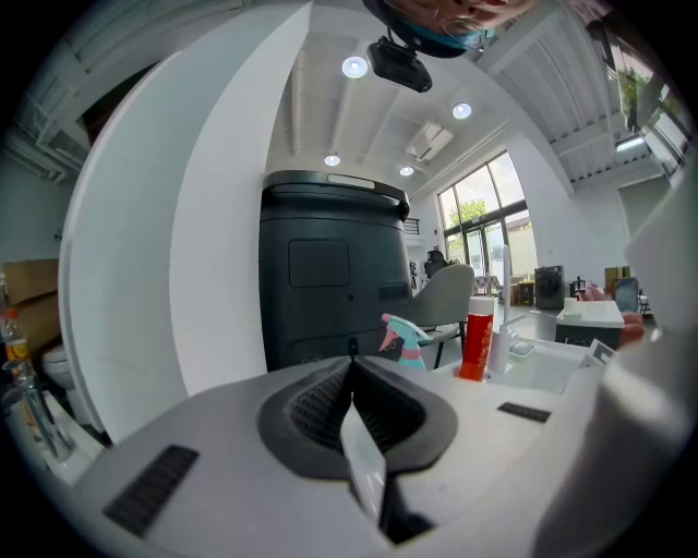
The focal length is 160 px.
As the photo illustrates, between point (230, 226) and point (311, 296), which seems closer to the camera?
point (230, 226)

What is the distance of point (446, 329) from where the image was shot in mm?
843

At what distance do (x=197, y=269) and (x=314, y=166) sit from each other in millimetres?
6400

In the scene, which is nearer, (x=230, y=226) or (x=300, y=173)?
(x=230, y=226)

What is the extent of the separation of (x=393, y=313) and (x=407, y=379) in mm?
420

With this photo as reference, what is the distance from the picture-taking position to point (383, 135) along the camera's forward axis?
163.71 inches

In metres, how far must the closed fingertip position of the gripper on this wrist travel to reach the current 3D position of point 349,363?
0.014

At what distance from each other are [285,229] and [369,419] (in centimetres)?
40.7

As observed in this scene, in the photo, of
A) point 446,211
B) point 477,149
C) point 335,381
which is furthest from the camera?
point 446,211

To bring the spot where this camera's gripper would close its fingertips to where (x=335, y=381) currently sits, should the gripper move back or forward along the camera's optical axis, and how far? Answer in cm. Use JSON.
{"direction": "back", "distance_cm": 2.6}

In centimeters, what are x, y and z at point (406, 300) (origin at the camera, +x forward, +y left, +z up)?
(50.8, -18.2, -7.4)

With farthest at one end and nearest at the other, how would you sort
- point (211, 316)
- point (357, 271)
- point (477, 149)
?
point (477, 149) > point (357, 271) > point (211, 316)

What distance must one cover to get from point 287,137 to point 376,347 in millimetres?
6574

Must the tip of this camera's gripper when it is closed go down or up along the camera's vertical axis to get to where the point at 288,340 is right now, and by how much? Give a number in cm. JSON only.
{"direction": "down", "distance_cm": 10.2}

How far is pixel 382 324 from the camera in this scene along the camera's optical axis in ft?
1.491

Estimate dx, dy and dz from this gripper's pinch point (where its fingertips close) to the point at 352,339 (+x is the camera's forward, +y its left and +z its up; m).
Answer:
(0.308, -0.001, -0.111)

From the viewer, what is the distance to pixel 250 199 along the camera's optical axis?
0.827 feet

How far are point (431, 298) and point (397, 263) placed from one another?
30.4 centimetres

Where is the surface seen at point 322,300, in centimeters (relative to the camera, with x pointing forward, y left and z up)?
(39.9, 6.7, -5.7)

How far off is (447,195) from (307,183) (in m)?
6.817

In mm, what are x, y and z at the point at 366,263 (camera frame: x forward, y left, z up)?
(451, -49, 39)

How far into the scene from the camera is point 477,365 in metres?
0.289

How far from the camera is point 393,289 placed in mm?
481

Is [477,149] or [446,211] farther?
[446,211]

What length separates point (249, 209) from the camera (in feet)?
0.821

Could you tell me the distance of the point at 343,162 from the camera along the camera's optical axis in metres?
5.315

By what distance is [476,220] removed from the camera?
4.340 metres
